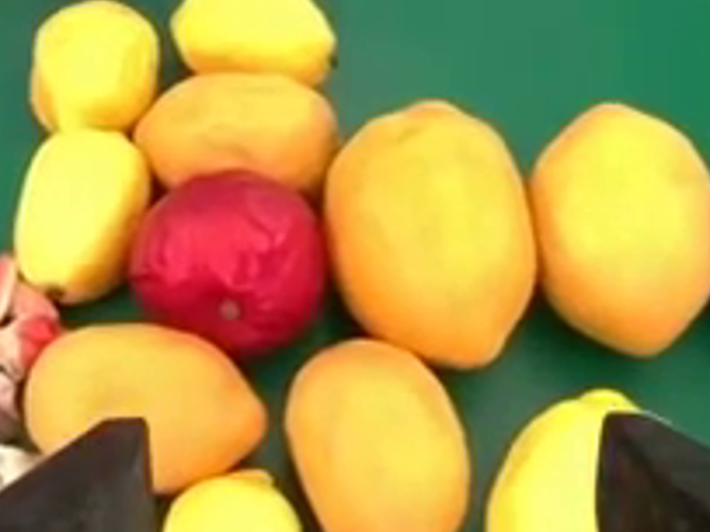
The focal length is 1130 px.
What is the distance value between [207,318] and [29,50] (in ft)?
0.606

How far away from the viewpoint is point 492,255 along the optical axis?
1.296ft

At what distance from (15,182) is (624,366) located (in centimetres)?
25.7

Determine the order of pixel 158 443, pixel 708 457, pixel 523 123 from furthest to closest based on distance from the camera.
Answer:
pixel 523 123 → pixel 158 443 → pixel 708 457

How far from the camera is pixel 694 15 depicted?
0.547m

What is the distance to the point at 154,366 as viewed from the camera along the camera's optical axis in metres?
0.374

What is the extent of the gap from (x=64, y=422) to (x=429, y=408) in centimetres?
11.8

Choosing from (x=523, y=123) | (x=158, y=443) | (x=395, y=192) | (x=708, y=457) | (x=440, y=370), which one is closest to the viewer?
(x=708, y=457)

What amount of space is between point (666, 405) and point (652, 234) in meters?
0.073

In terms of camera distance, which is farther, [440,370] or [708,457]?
[440,370]

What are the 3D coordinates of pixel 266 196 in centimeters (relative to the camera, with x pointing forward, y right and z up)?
(40.4, -3.2, 2.5)

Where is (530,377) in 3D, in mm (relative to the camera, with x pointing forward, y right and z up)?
(440, 66, -42)

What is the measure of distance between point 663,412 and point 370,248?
13.1 centimetres

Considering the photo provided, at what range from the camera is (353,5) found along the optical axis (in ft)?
1.756

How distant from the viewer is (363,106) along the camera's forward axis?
19.79 inches

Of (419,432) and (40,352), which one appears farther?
(40,352)

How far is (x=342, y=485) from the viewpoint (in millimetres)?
363

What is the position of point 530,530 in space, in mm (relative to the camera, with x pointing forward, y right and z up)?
(360, 54, -82)

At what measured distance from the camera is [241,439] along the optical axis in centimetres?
38.1

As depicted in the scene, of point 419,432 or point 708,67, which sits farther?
point 708,67

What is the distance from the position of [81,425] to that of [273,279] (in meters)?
0.083

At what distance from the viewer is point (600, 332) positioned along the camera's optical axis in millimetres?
420

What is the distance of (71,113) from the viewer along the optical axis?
0.444m
